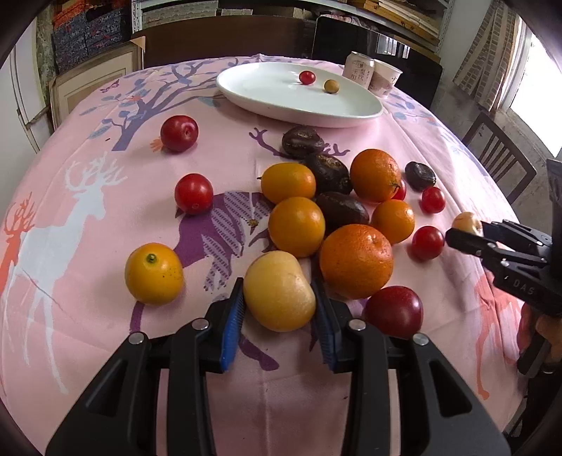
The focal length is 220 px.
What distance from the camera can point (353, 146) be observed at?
23.3 centimetres

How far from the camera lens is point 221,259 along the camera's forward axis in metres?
0.140

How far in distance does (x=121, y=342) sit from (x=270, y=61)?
60.3cm

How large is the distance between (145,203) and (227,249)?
0.276 ft

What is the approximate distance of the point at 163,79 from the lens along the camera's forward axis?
12.56 inches

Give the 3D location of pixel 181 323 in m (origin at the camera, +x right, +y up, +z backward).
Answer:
(-0.058, -0.055, -0.112)

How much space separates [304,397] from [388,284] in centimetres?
9.8

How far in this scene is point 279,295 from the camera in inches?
3.64

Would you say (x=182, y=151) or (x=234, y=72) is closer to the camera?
(x=182, y=151)

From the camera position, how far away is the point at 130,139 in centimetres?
20.1

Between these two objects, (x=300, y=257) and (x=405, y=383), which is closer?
(x=405, y=383)

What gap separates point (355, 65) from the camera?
0.328 m

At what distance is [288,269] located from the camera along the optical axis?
0.099m

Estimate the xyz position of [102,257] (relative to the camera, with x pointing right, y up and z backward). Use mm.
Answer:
(-132, -20, -122)

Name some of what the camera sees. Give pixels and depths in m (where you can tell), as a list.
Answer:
- pink counter (88,281)
- dark red plum (393,310): 0.096 m
- pale yellow fruit (279,291): 0.093 m

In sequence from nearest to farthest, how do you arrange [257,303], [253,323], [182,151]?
[257,303]
[253,323]
[182,151]

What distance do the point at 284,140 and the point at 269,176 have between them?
0.062 meters

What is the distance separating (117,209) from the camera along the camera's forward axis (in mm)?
147
